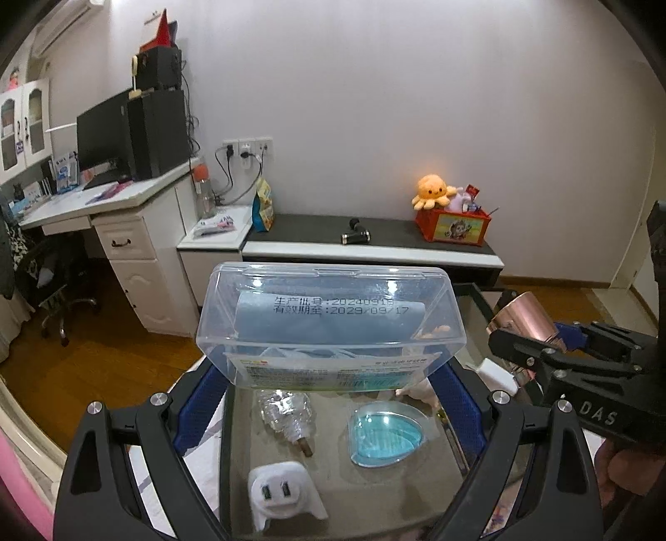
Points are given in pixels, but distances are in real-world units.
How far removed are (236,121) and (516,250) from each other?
182.1 centimetres

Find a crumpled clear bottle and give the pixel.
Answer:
(287,414)

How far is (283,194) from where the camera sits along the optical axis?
1221 millimetres

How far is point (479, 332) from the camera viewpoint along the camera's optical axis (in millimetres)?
269

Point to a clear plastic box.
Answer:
(331, 321)

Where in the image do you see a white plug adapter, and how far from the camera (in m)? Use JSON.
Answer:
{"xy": [283, 491], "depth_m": 0.114}

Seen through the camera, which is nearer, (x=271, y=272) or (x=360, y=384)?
(x=271, y=272)

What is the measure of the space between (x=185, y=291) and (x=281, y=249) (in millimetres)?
505

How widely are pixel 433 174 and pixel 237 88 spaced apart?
1032 millimetres

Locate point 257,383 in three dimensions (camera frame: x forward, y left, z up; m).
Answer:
(0.094, 0.028, -0.044)

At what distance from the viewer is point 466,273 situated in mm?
1036

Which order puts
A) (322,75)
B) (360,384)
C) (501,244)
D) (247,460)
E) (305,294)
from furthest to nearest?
1. (501,244)
2. (322,75)
3. (247,460)
4. (360,384)
5. (305,294)

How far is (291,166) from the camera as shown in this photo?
113.7 centimetres

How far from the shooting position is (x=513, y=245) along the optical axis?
4.442 ft

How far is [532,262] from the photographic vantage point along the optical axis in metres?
1.426

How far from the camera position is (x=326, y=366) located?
0.081 m

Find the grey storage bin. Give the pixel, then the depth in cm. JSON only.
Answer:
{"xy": [242, 470], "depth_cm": 14.8}

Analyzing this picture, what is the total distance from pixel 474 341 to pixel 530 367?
0.191 meters

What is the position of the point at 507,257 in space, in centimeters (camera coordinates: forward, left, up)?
(140.9, -120.7, 10.8)

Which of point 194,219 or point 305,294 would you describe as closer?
point 305,294

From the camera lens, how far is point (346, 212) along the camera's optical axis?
127.4 cm

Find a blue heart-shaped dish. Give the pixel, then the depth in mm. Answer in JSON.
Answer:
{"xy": [385, 435], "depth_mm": 190}
